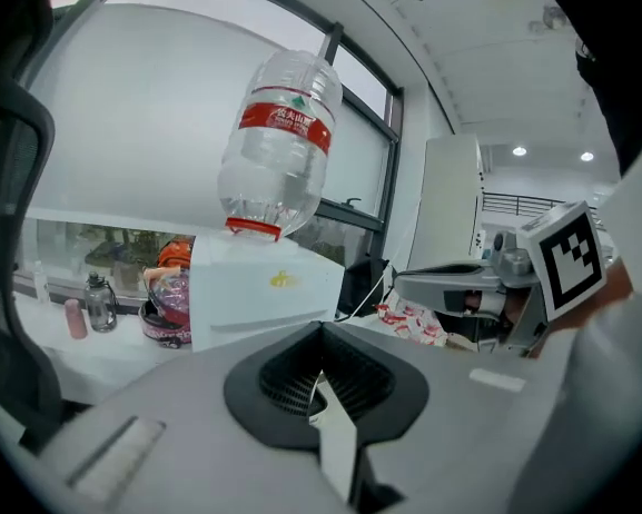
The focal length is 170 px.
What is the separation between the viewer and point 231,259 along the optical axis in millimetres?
214

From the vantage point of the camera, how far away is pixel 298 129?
0.259 meters

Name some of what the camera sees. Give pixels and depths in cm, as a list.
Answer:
- dispenser [262, 292]: 24.7 cm

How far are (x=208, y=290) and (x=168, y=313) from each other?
39.7 centimetres

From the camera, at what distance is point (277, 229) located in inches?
11.91

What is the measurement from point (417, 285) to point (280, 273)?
19.3 centimetres

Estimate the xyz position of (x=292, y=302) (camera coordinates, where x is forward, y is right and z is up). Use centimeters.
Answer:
(28.7, -5.0, -7.9)

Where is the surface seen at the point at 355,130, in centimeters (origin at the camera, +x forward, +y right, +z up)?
(103.0, 25.5, 92.0)

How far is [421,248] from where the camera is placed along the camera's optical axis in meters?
1.178

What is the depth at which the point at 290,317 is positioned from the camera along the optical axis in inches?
11.55

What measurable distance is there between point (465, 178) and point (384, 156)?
0.701 m

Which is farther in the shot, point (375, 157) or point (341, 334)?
point (375, 157)

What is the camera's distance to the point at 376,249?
1.441 metres

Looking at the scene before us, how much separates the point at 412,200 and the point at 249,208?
1344 mm

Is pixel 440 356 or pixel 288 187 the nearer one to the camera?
pixel 440 356

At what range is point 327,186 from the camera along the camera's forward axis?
1021mm

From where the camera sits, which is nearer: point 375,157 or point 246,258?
point 246,258

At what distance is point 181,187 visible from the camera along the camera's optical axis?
57.5 centimetres
